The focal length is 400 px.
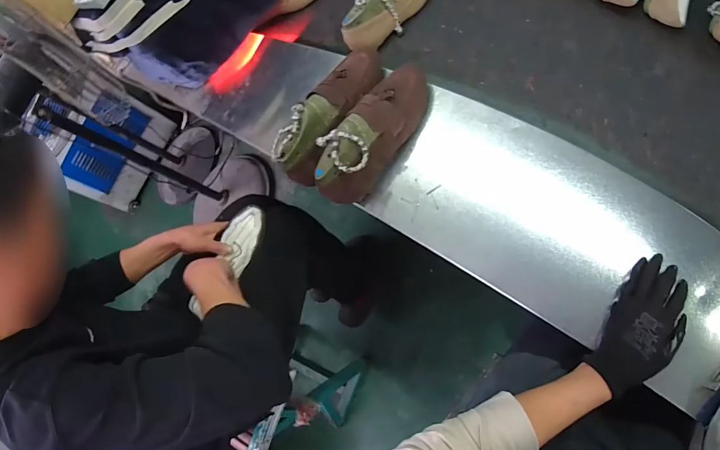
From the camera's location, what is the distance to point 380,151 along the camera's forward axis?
1.870ft

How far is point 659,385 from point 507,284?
24.9 cm

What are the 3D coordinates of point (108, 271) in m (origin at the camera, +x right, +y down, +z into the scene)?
(-0.523, 0.093, 0.707)

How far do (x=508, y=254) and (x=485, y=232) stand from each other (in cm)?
4.3

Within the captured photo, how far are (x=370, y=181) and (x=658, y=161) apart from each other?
17.20 inches

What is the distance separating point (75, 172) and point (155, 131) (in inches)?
17.24

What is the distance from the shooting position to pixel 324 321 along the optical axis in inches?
49.64

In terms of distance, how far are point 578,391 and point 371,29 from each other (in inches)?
25.87

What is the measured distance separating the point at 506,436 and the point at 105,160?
6.162ft

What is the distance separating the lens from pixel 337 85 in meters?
0.596

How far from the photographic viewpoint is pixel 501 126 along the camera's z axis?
0.540m

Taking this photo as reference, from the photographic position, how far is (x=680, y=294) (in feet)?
1.146

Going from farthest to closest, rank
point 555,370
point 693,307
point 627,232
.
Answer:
point 627,232 → point 555,370 → point 693,307

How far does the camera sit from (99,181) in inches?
62.86

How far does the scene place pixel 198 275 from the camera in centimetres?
55.0

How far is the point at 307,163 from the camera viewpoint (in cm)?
58.7

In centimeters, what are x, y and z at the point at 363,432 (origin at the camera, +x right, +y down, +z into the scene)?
(1.5, 65.4, 114.3)

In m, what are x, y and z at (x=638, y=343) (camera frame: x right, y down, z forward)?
(0.304, 0.125, 0.342)

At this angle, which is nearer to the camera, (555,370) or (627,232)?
(555,370)

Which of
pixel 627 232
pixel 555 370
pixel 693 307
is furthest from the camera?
pixel 627 232

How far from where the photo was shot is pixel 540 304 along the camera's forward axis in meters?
0.461
